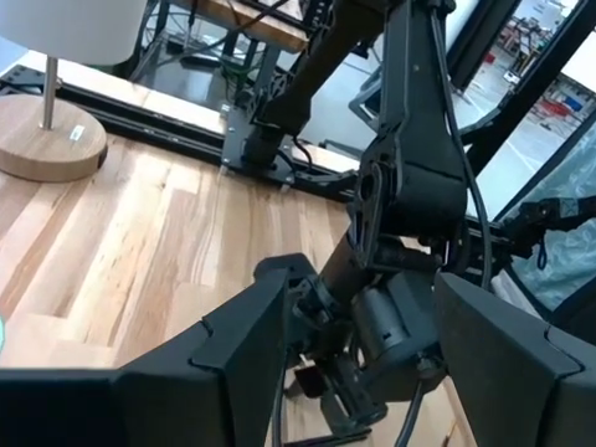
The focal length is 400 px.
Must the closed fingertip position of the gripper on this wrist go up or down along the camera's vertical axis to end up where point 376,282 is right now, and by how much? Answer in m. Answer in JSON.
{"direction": "down", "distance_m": 0.022}

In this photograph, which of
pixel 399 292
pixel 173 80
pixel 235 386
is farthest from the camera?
pixel 173 80

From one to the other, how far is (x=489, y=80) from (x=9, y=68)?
16.506ft

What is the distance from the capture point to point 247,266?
54.1 centimetres

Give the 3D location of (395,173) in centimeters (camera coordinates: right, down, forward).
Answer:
(6.6, -3.4, 26.9)

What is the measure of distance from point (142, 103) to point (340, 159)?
0.400 metres

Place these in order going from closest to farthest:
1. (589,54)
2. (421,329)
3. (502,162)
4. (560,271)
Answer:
(421,329) < (560,271) < (502,162) < (589,54)

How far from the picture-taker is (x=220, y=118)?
2.635ft

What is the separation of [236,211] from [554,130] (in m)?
4.691

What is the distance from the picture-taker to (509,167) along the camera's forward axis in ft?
11.545

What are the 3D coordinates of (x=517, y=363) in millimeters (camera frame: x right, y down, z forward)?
(37, 24, 65)

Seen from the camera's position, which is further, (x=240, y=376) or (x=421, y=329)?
(x=421, y=329)

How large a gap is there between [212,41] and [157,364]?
10.157 ft

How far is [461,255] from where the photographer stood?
0.961 feet

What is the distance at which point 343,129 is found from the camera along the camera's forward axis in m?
2.745

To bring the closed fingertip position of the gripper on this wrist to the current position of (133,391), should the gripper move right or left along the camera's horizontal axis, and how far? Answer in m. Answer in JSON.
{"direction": "left", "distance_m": 0.034}

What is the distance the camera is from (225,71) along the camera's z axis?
2716 mm

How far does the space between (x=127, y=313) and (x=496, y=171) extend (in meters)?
3.509

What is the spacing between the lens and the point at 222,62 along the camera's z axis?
274.2 cm

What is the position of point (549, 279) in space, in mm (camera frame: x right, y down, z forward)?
(1367, 307, 2077)

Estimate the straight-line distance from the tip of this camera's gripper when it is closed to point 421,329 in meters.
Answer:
0.160

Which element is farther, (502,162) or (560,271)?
(502,162)

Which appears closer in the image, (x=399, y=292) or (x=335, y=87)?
(x=399, y=292)

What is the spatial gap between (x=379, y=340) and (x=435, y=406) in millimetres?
294

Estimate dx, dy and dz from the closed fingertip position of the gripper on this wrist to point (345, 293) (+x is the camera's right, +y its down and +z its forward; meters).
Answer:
(0.020, 0.036, 0.209)

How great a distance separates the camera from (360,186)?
0.961 feet

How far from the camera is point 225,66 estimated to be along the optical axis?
8.922 ft
